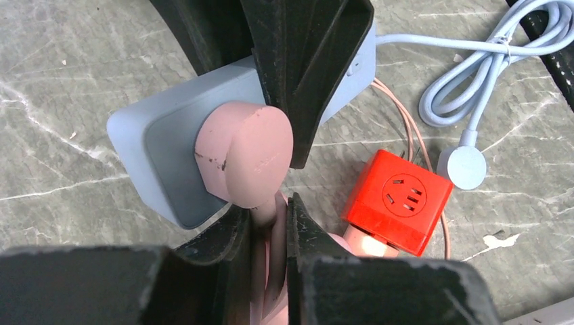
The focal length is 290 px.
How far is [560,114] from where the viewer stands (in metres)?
0.28

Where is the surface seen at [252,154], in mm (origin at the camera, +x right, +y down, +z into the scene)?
(-11, -3, 95)

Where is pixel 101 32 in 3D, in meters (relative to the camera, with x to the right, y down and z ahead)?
(-0.190, -0.135, 0.297)

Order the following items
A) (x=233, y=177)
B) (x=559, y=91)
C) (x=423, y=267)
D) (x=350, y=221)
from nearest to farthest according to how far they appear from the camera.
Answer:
1. (x=423, y=267)
2. (x=233, y=177)
3. (x=350, y=221)
4. (x=559, y=91)

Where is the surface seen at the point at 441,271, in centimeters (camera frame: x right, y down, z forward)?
(1.8, 1.2, 3.3)

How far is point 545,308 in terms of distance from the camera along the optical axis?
0.25 m

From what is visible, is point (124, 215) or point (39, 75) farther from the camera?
point (39, 75)

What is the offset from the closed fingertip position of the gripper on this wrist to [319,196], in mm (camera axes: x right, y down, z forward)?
(37, 12, 122)

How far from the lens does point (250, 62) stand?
118 millimetres

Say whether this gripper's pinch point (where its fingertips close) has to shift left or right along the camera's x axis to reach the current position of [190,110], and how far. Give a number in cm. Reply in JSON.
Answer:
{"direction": "left", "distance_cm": 2.4}

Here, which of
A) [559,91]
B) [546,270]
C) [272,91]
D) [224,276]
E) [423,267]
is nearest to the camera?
[423,267]

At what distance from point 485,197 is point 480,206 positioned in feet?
0.03

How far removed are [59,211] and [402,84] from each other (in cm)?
35.0

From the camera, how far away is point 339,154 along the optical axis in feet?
0.90

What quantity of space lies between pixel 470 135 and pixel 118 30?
0.35 metres

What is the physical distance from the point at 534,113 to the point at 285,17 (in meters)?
0.30

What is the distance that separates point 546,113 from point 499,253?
14.2 centimetres

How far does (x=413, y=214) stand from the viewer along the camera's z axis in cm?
20.6

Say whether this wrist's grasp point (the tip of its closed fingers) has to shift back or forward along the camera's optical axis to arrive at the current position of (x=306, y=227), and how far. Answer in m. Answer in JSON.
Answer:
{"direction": "back", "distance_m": 0.053}

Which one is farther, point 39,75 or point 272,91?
point 39,75

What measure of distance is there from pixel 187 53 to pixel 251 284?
0.10m

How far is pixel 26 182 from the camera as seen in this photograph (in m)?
0.28

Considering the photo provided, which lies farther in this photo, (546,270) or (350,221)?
(546,270)

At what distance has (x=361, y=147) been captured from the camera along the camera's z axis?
0.905 feet

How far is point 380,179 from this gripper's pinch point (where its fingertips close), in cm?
9.8

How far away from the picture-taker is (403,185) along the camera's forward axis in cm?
21.0

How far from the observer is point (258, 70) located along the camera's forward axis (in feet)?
0.36
